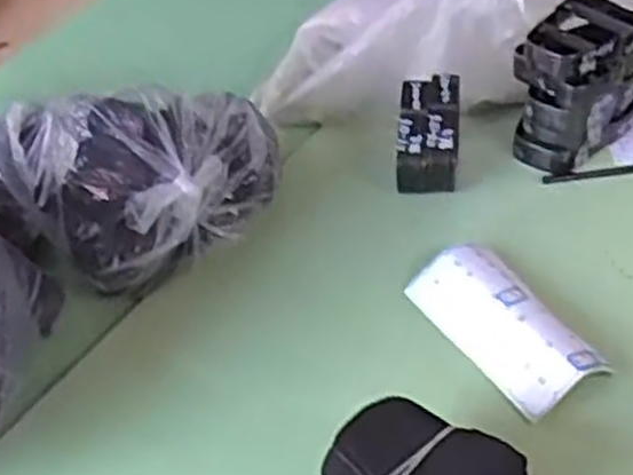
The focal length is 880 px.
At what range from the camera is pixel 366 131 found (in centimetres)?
107.5

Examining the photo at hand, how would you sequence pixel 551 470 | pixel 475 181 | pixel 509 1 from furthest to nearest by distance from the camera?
pixel 475 181, pixel 509 1, pixel 551 470

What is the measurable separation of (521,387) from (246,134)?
0.380 m

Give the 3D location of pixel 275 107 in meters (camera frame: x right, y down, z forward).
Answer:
(-0.052, -0.166, 1.111)

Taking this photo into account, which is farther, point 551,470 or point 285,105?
point 285,105

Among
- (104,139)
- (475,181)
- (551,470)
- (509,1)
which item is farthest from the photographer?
(475,181)

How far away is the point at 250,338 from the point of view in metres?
0.883

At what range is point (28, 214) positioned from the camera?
3.013 feet

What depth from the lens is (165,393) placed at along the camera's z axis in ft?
2.735

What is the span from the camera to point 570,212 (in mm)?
954

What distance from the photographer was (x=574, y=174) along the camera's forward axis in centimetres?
100.8

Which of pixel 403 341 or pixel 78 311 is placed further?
pixel 78 311

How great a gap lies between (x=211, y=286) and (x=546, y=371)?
0.360m

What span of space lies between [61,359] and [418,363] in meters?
0.384

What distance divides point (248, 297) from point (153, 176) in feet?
0.555

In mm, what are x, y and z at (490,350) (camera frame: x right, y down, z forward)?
(161, 105, 814)

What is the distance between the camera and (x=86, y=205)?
823mm

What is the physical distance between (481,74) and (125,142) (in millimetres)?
451

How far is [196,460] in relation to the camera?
780 millimetres

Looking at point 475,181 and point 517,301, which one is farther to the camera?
point 475,181

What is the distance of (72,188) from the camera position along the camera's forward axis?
0.818 meters

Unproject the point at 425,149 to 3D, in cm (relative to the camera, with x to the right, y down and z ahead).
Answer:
(11.9, -9.7, 95.9)

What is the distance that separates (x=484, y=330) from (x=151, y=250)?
0.326 meters
